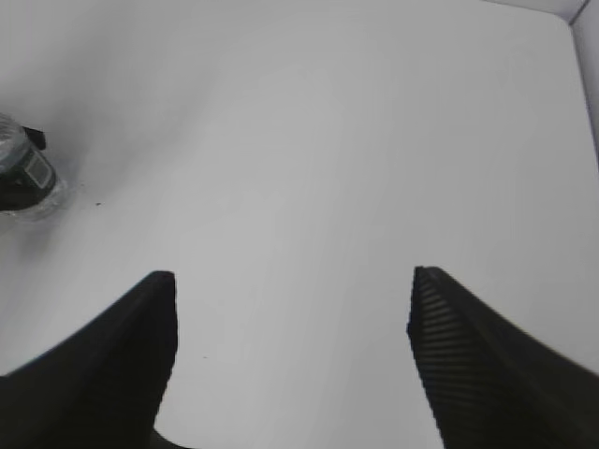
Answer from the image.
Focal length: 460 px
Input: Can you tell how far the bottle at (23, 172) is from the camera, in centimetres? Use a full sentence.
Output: In this image, the depth of the bottle at (23, 172) is roughly 38.0 cm.
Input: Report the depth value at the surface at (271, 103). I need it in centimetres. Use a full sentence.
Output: The surface at (271, 103) has a depth from the camera of 51.6 cm.
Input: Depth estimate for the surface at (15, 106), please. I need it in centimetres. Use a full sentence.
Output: From the lens, the surface at (15, 106) is about 48.5 cm away.
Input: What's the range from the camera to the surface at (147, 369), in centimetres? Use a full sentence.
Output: The surface at (147, 369) is at a depth of 9.9 cm.
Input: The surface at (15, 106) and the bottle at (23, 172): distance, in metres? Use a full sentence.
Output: A string stretched from the surface at (15, 106) to the bottle at (23, 172) would measure 0.148 m.
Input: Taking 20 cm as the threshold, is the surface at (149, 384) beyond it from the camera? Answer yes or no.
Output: No.
